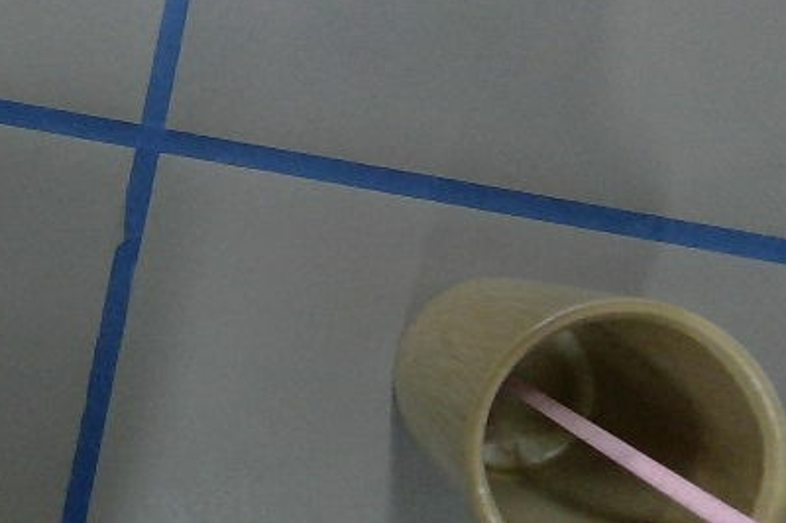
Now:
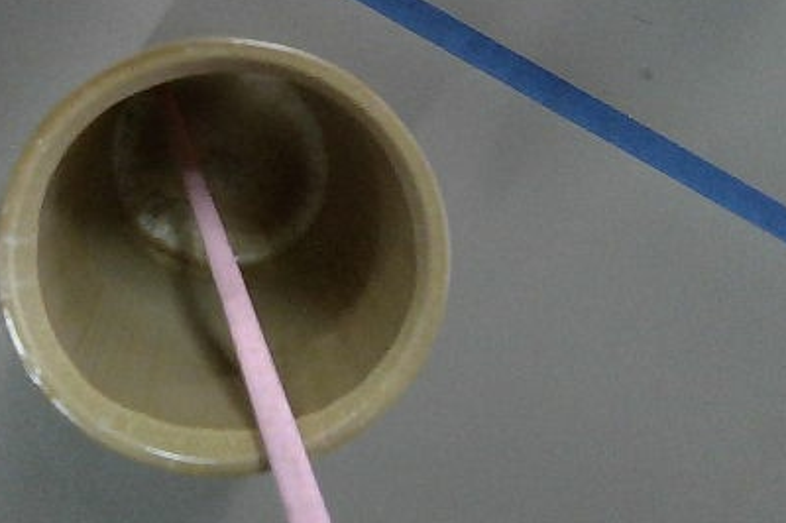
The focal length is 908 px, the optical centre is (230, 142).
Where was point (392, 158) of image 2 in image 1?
[712, 350]
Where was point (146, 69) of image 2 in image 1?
[525, 345]
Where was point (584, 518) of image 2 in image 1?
out of view
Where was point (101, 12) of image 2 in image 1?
[368, 297]
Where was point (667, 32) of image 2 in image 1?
out of view
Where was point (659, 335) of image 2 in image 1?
out of view
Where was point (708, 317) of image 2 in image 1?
out of view
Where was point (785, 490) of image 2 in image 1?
out of view
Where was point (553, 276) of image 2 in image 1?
out of view
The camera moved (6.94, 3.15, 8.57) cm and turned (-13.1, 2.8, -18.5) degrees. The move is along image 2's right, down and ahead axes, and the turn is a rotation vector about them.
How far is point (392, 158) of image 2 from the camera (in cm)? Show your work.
Same point in image 1: (712, 350)
Lens distortion: small
Corrected for the turn = (712, 350) rotated by (13.1, -2.8, 18.5) degrees = (586, 265)
Parallax in x = 586 - 392 = 194 px
Pixels from centre = 586 - 230 = 356 px
Depth = (focal length × move right - pixels from centre × move ahead) / parallax = (908 × 6.94 - 356 × 8.57) / 194 = (6301.52 - 3050.92) / 194 = 3250.6 / 194 = 16.8 cm
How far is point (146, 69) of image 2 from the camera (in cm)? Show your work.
Same point in image 1: (525, 345)
Lens distortion: small
Corrected for the turn = (525, 345) rotated by (13.1, -2.8, 18.5) degrees = (425, 208)
Parallax in x = 425 - 146 = 279 px
Pixels from centre = 425 - 230 = 195 px
Depth = (focal length × move right - pixels from centre × move ahead) / parallax = (908 × 6.94 - 195 × 8.57) / 279 = (6301.52 - 1671.15) / 279 = 4630.37 / 279 = 16.6 cm
